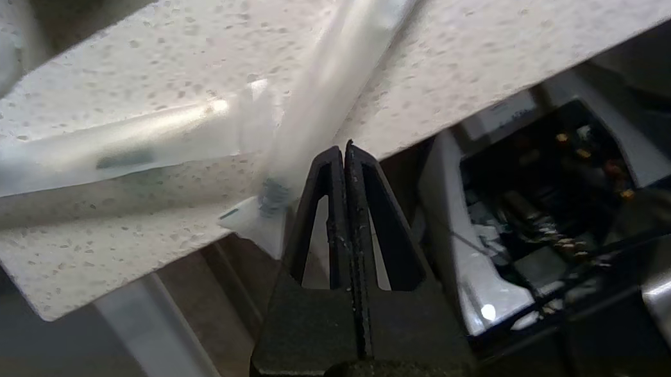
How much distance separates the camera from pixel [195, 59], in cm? I'd say 20cm.
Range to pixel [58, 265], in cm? 23cm, roughly.
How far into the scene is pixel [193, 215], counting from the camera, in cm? Approximately 22cm.
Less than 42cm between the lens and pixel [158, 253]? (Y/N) Y.
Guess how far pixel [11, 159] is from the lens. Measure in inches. About 8in.
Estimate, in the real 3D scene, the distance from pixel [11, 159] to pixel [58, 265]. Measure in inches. Around 3in, point to point.
